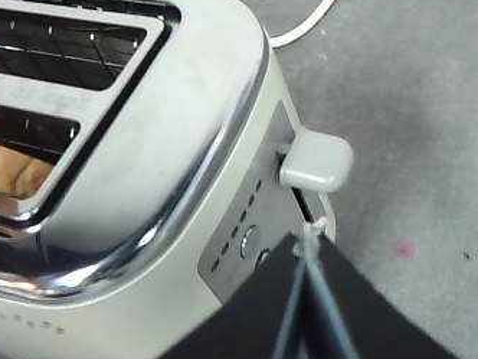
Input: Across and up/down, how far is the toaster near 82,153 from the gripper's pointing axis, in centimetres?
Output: The gripper should go 8.6 cm left and 2.7 cm down.
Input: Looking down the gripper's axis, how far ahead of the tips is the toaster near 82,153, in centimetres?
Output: 10.5 cm ahead.
